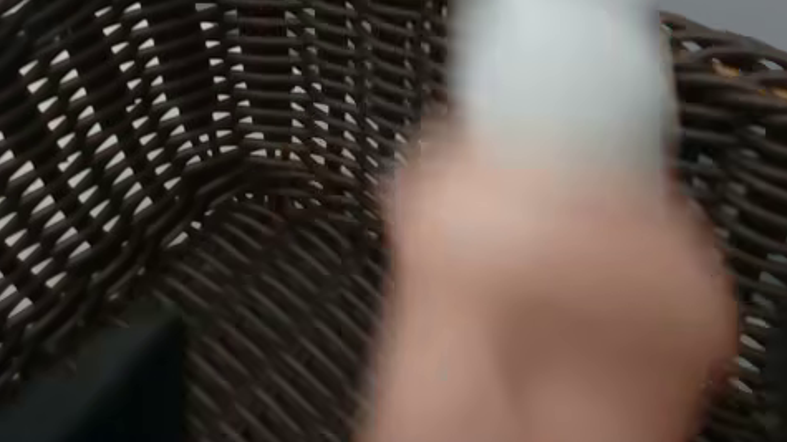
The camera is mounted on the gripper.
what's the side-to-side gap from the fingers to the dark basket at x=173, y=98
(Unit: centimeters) left 9.1
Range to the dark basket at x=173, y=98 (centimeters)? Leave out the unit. 32.1
